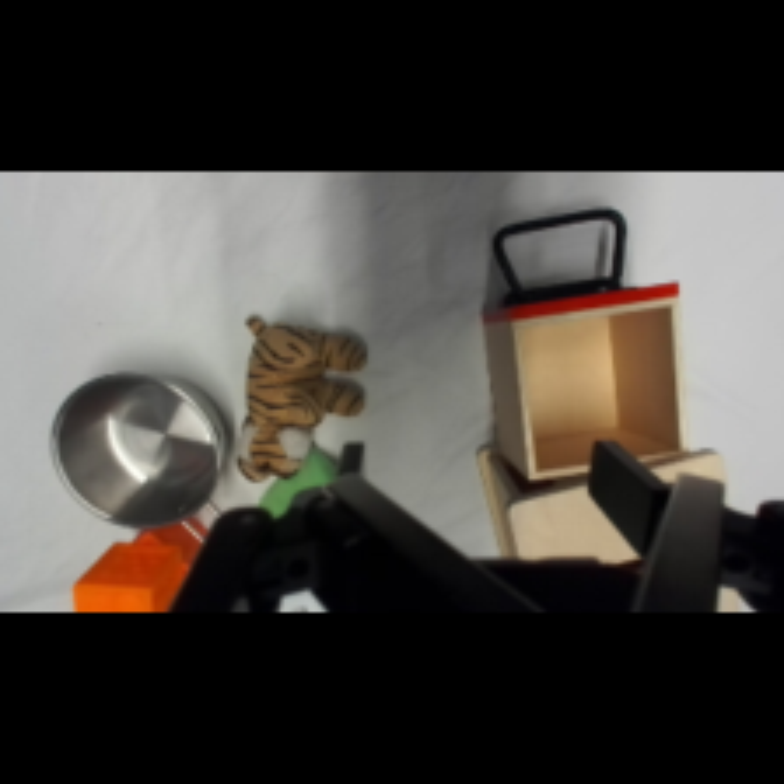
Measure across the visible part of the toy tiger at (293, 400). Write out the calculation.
Real span ≈ 9.5 cm
Opposite edges: (246, 398), (361, 404)
Span in pixels = √((361 − 246)² + (404 − 398)²) = 115 px
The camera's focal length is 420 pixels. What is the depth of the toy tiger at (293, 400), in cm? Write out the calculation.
Depth = focal length × real span ÷ span in pixels = 420 × 9.5 ÷ 115 = 34.7 cm
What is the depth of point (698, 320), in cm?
38.2
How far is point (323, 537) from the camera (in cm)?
10.2
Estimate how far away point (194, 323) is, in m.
0.368
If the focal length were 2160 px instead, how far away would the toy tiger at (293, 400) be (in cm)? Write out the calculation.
Depth = focal length × real span ÷ span in pixels = 2160 × 9.5 ÷ 115 = 178.4 cm
